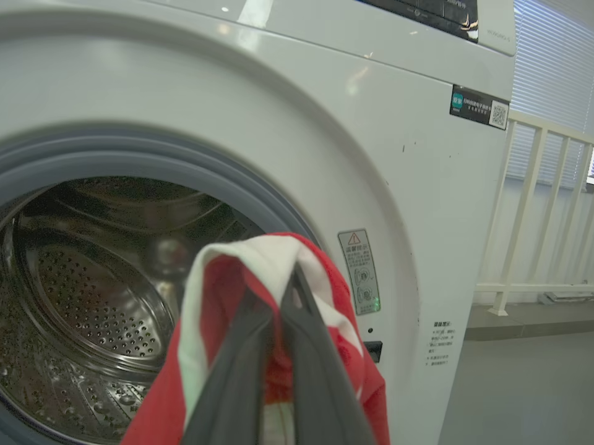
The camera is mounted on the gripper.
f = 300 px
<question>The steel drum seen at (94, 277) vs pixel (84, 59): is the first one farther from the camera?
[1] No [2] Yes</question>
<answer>2</answer>
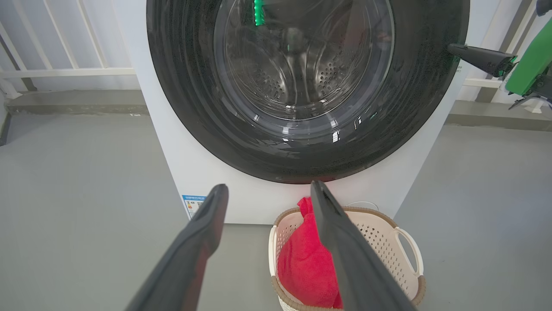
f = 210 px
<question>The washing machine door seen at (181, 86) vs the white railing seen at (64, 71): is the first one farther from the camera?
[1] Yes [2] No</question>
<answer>2</answer>
